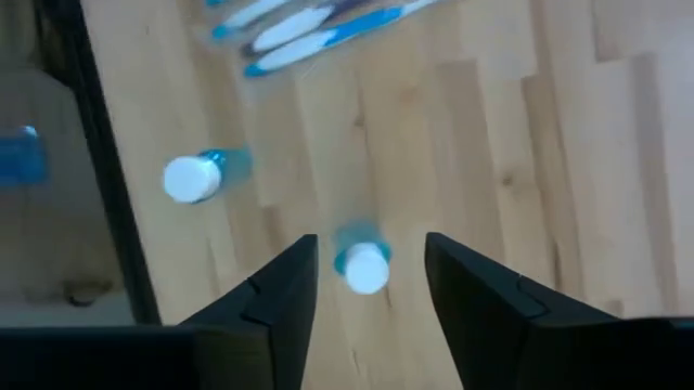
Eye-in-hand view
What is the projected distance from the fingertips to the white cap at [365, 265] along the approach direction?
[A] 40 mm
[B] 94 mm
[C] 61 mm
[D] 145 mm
C
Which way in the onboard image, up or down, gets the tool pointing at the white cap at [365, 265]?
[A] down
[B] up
A
